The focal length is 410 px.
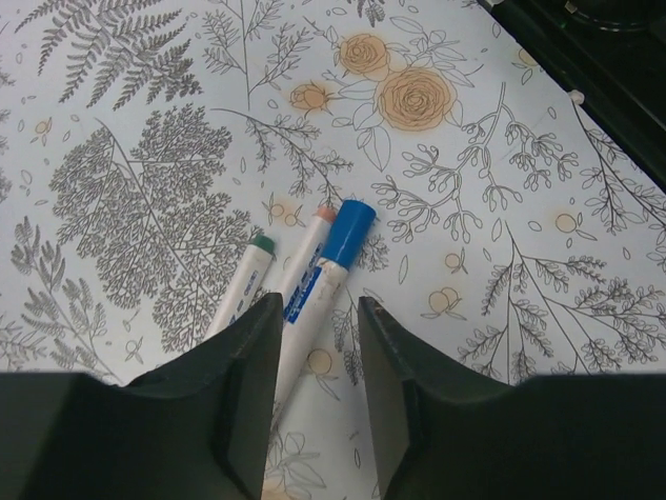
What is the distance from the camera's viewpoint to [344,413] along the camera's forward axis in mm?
178

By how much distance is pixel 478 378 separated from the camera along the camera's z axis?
78 millimetres

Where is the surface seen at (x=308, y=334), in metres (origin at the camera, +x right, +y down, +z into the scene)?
(-0.011, 0.037, 0.180)

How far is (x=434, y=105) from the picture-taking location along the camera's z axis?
0.216 m

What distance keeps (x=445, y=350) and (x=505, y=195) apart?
0.260 feet

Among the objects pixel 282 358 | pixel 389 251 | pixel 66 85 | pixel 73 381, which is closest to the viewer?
pixel 73 381

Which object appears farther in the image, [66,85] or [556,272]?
[66,85]

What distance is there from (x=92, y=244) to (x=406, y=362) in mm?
194

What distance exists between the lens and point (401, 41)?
0.230 meters

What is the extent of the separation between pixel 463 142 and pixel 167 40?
0.610 feet

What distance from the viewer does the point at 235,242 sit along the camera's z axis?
206mm

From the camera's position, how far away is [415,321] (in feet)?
0.612

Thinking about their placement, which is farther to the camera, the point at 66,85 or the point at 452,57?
the point at 66,85

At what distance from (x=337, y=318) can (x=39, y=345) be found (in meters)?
0.151

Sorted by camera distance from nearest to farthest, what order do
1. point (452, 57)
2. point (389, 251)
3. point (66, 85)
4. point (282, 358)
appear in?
point (282, 358) → point (389, 251) → point (452, 57) → point (66, 85)

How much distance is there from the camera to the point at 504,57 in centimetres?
22.0

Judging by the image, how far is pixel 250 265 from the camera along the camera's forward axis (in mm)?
191

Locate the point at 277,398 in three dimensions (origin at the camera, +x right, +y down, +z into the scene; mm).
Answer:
(-23, 62, 171)

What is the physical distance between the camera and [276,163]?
0.710ft

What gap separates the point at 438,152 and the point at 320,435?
14.5 centimetres

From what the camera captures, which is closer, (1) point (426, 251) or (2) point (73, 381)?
(2) point (73, 381)

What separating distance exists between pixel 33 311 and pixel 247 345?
0.177 m

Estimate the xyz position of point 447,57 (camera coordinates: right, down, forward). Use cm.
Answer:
(6.2, -10.4, 22.4)
